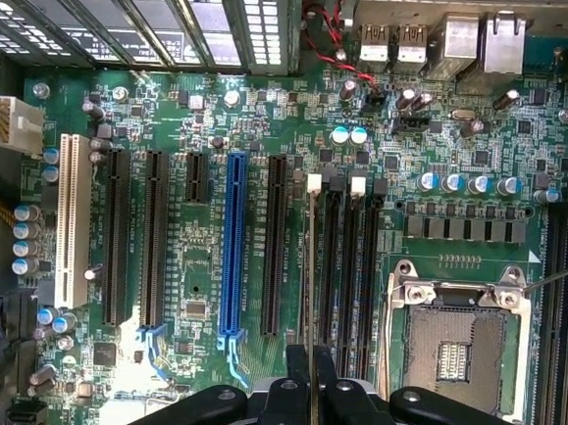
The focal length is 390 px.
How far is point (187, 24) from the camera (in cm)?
15.5
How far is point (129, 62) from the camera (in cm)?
19.3
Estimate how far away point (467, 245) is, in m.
0.197
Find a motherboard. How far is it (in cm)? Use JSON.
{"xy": [241, 217], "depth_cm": 19.3}
